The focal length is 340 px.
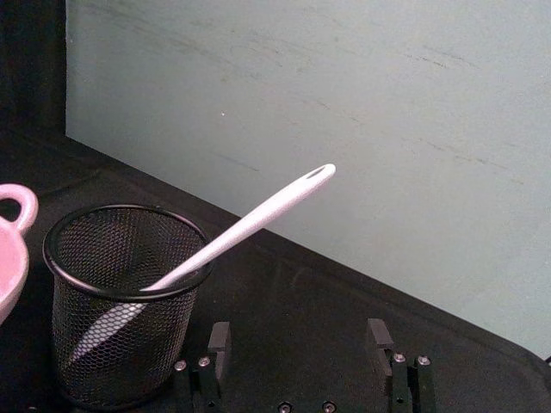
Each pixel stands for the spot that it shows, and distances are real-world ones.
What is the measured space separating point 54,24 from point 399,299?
2.835 ft

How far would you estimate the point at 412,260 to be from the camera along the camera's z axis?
720 mm

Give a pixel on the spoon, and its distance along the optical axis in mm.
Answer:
[250,221], 184 mm

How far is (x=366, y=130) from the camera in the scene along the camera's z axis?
0.65m

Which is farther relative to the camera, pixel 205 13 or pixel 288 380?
pixel 205 13

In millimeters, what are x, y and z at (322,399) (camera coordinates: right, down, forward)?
(38, 153, 266)

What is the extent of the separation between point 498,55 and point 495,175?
20.4 centimetres

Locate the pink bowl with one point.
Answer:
[10, 268]

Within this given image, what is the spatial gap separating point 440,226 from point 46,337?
0.66m

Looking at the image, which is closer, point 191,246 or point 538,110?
point 191,246

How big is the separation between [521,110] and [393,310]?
44.0 cm

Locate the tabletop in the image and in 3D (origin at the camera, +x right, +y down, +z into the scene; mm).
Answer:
[327, 292], at (58, 94, 373)

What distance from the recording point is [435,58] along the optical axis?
578 mm

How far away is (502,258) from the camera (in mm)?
663

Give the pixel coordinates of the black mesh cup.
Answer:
(168, 344)

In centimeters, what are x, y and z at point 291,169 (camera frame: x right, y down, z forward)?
(3.5, -8.1, 72.9)

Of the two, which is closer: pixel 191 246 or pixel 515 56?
pixel 191 246

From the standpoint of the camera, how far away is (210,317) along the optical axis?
0.30 m

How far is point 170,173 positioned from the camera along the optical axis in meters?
0.83

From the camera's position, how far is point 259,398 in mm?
253

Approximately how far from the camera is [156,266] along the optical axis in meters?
0.24
